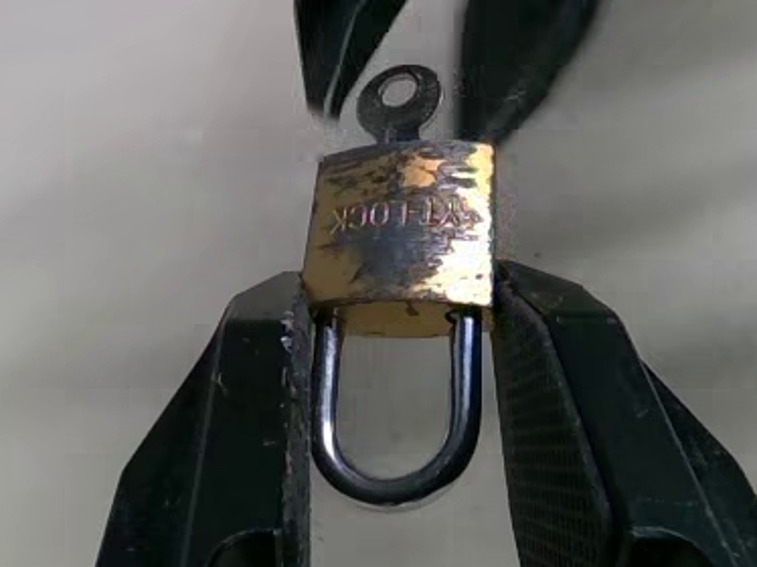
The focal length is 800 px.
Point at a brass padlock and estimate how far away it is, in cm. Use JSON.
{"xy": [397, 266], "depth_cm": 9.1}
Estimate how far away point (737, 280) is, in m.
0.159
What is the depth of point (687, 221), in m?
0.168
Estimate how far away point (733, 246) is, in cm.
16.3
